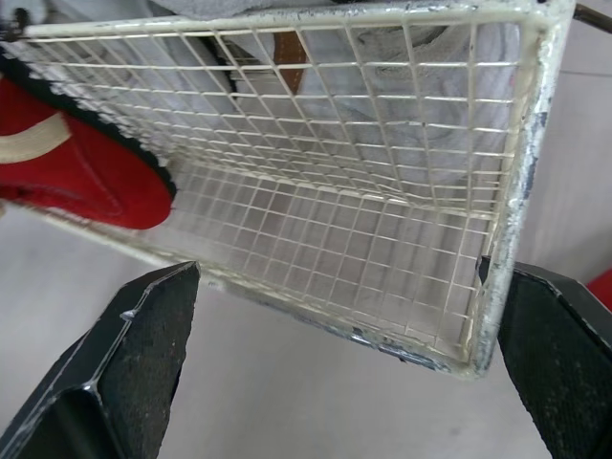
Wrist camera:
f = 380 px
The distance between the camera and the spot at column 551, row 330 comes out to 7.2 centimeters.
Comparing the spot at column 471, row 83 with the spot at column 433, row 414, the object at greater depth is the spot at column 433, row 414.
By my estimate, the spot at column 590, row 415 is 6.3 centimeters from the camera.
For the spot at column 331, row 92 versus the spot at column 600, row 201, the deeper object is the spot at column 600, row 201.
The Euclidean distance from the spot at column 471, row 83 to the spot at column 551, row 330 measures 5.8 centimeters.
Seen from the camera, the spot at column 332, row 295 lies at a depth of 20.8 centimeters.
